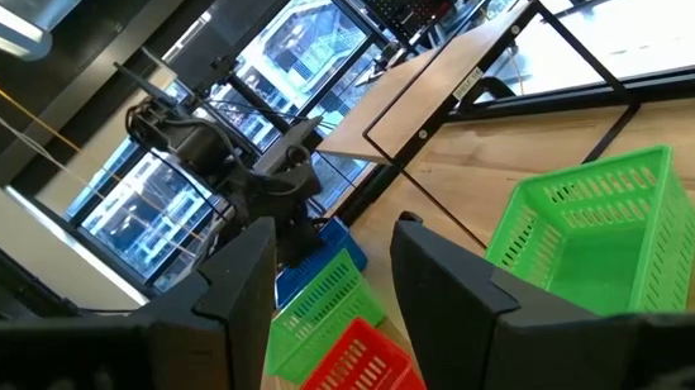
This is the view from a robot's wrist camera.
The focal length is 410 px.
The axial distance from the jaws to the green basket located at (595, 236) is 18.4cm.
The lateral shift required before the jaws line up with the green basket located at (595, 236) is 22.3cm to the right.
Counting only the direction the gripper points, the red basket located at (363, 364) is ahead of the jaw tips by 20.6cm.
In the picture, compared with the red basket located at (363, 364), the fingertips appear higher.
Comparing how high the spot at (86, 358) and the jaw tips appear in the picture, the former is lower.
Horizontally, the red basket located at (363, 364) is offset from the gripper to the right.
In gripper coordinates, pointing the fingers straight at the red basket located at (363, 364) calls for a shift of 5.2cm to the right and 26.5cm down.
